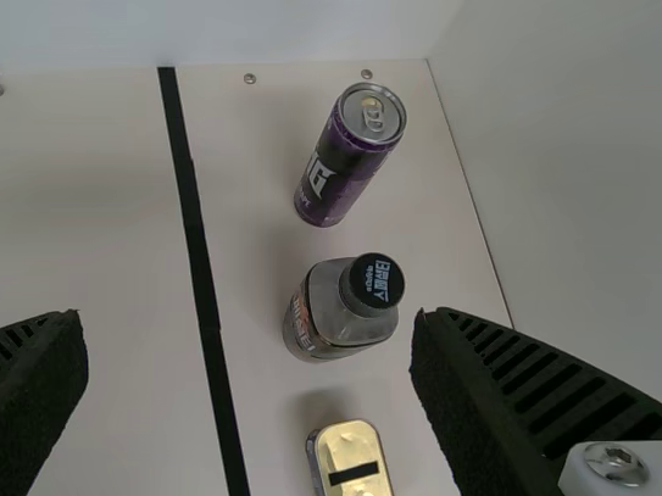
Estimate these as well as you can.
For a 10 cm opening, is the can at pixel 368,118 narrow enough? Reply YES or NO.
YES
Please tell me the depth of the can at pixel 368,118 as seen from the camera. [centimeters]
35.8
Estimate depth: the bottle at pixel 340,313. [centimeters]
32.6
